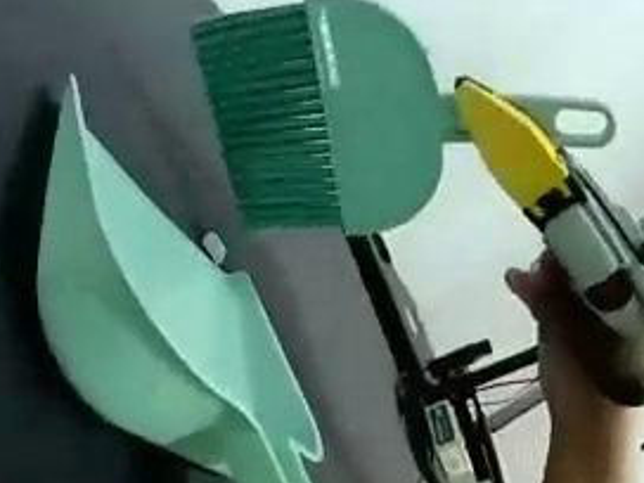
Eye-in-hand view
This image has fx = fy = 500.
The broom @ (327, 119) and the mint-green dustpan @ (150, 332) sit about 6.0 in from each other.
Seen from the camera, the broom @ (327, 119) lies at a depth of 8.9 in.
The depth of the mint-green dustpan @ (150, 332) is 3.9 in.
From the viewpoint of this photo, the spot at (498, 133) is 7.6 in away.
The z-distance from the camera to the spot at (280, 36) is 8.3 in.
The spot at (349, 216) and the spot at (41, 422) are 7.1 in apart.
